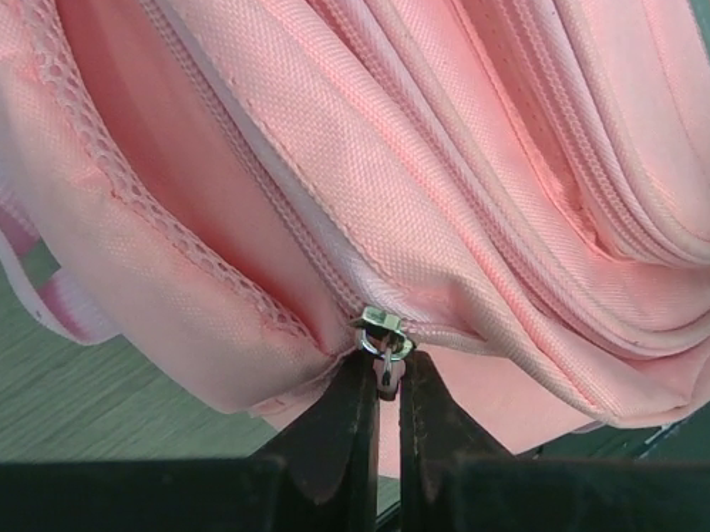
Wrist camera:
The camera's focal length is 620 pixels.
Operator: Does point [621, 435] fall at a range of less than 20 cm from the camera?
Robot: no
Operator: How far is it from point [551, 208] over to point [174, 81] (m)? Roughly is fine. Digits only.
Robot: 0.08
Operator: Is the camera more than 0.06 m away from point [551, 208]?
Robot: yes
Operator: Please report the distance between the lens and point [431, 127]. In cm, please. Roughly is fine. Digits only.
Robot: 12
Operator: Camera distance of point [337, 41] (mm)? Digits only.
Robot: 110
